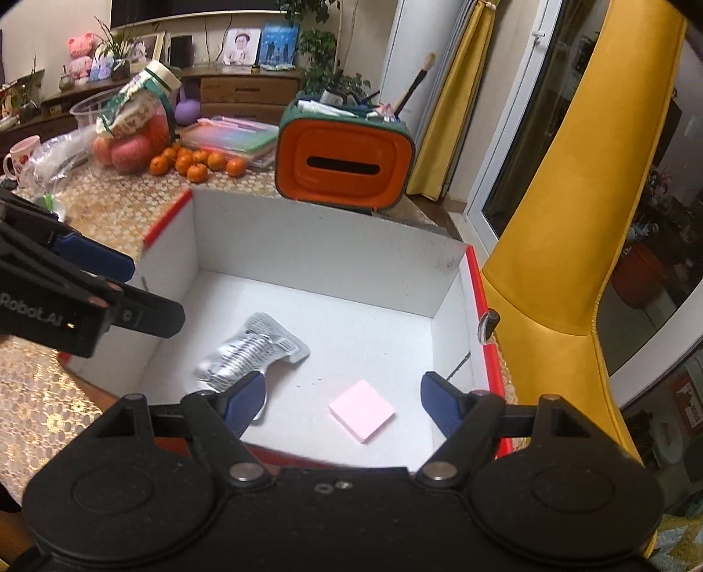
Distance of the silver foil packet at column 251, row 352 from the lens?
0.278 m.
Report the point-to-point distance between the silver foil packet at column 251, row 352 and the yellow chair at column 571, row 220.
0.382 m.
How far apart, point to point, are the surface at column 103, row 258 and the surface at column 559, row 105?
1.734 m.
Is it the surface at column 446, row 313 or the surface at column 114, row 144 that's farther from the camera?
The surface at column 114, row 144.
